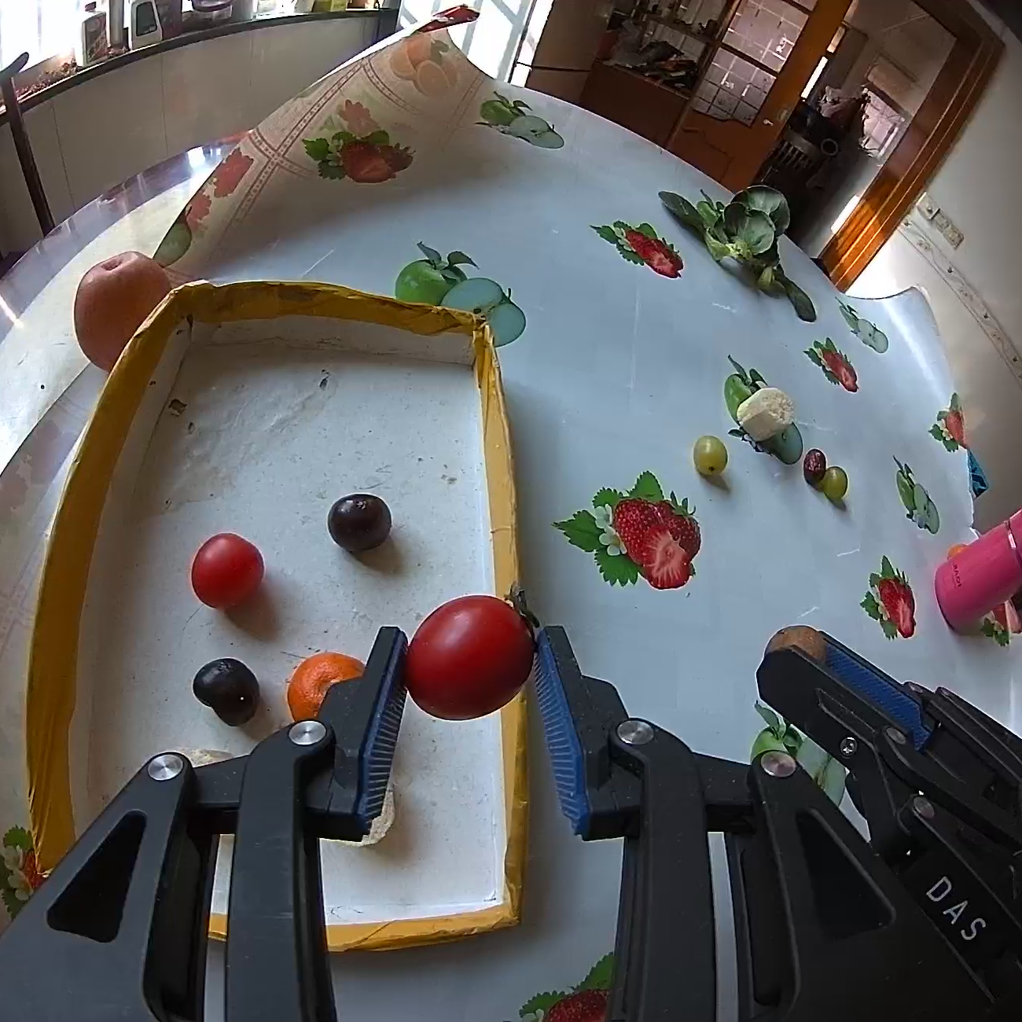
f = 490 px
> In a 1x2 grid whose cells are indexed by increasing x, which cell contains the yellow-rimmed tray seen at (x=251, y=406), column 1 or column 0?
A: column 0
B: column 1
A
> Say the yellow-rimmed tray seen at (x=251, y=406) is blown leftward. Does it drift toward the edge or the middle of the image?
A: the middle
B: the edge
B
